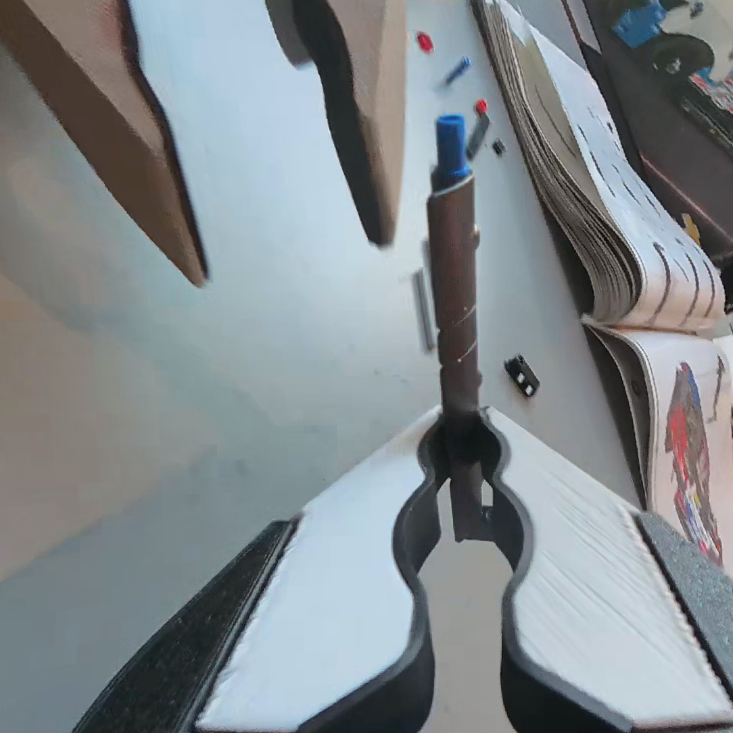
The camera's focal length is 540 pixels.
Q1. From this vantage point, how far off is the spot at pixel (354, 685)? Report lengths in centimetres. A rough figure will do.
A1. About 6 cm from the camera.

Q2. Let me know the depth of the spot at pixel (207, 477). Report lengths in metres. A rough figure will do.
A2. It's 0.16 m away.

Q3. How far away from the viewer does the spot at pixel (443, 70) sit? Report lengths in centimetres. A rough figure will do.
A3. Depth: 36 cm.

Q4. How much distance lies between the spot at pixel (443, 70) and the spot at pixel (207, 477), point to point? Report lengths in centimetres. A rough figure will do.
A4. Around 30 cm, point to point.

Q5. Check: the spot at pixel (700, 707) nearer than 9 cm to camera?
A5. yes

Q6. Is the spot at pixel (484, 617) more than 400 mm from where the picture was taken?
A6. no

